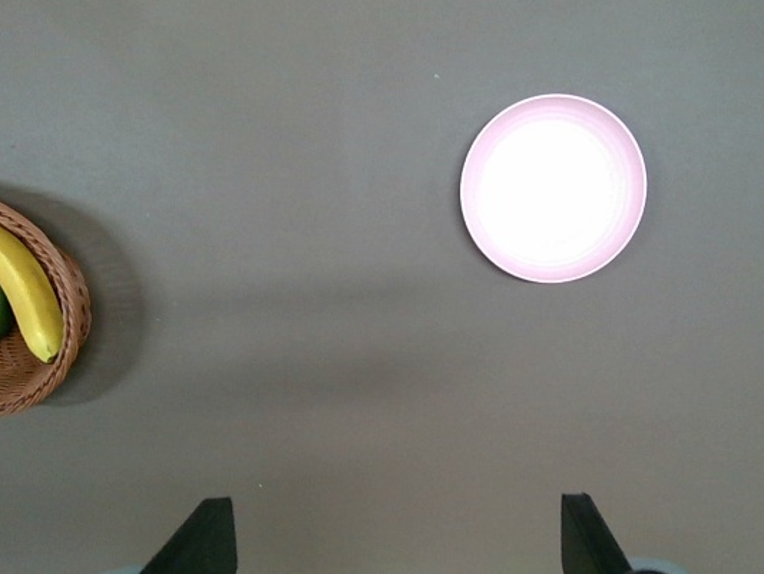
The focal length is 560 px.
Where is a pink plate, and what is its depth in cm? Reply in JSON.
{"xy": [554, 188], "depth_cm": 60.1}
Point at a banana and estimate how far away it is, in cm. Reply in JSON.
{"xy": [16, 286], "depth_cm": 58.5}
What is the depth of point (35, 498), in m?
0.70
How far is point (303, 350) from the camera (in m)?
0.66
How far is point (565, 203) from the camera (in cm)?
60.4
